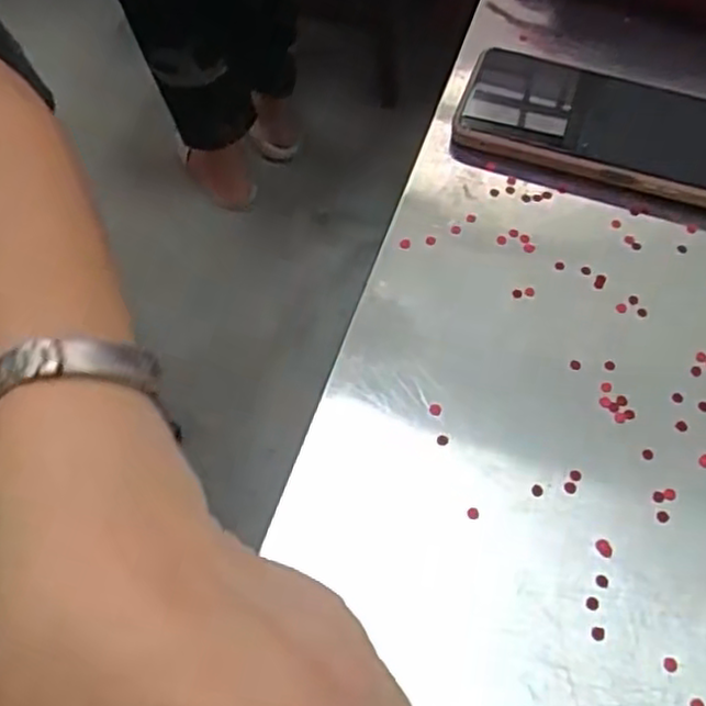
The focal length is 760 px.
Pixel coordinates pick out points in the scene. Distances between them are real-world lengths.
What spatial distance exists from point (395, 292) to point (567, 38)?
22.6cm

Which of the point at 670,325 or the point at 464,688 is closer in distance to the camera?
the point at 464,688

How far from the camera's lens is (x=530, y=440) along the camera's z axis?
0.318m

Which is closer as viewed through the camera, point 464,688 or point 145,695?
point 145,695

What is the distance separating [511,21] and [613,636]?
39.0cm

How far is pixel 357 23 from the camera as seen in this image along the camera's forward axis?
1.335 metres

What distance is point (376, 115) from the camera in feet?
5.092

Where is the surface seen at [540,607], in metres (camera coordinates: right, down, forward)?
(0.071, 0.096, 0.284)

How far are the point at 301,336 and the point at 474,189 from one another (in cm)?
92.7

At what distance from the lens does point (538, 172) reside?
0.396 metres

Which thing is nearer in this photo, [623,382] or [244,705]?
[244,705]

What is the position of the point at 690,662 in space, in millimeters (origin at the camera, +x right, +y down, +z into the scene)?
(124, 114, 272)

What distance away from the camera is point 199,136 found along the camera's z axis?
1317 millimetres

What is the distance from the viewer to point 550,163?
390 mm

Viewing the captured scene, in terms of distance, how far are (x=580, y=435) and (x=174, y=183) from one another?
3.720 feet

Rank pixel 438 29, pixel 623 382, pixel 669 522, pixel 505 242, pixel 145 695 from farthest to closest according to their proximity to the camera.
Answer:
pixel 438 29 > pixel 505 242 > pixel 623 382 > pixel 669 522 > pixel 145 695

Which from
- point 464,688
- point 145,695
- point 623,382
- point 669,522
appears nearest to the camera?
point 145,695

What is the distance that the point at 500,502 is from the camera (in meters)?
0.305

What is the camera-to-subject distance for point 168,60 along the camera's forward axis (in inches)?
43.99

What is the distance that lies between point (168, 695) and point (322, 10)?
135.3 cm

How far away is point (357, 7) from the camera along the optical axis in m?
1.309

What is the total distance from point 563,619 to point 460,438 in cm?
8.1

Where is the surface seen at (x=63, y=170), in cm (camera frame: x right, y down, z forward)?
(-9.8, -6.2, 26.5)
